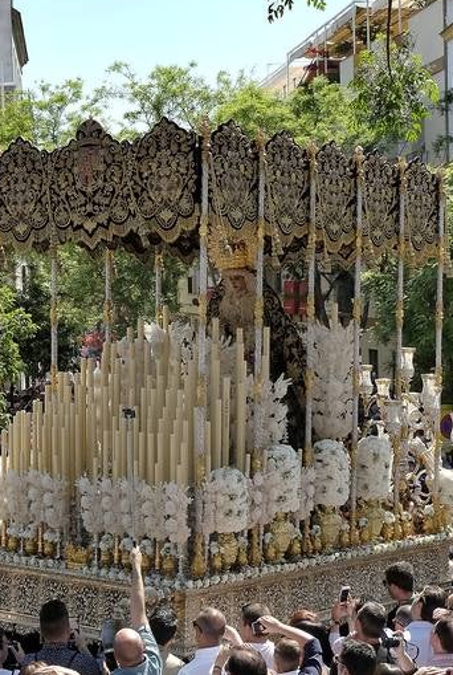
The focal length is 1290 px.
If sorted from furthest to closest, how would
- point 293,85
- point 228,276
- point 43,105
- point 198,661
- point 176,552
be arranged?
point 293,85, point 43,105, point 228,276, point 176,552, point 198,661

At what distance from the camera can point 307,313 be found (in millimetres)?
10077

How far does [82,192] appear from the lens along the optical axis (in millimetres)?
9582

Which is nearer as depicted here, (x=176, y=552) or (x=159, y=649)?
(x=159, y=649)

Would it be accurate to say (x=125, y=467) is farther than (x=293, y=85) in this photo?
No

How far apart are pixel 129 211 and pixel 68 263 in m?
16.7

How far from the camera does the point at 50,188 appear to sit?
9.85 metres

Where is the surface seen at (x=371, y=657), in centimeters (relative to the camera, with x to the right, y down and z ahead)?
(62, 135, 539)

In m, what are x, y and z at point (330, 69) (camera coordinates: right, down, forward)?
(3.20, -8.23, 40.16)

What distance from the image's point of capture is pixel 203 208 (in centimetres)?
878

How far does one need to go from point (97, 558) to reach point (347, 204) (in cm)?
343

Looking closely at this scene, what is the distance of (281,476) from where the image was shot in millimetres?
9095

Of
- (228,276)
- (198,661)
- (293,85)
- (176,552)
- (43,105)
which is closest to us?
(198,661)

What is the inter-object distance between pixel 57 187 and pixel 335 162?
216 cm

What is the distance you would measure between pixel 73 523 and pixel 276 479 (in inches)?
64.4

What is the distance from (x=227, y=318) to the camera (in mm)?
10415

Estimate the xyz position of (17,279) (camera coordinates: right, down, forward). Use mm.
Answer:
(-6125, -1706, 37858)

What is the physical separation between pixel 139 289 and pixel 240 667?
822 inches

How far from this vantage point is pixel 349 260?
35.4 feet

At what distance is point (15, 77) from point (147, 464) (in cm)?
3870

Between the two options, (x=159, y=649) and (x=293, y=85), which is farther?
(x=293, y=85)

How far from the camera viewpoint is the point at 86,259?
73.1ft

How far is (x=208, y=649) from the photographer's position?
20.4 feet
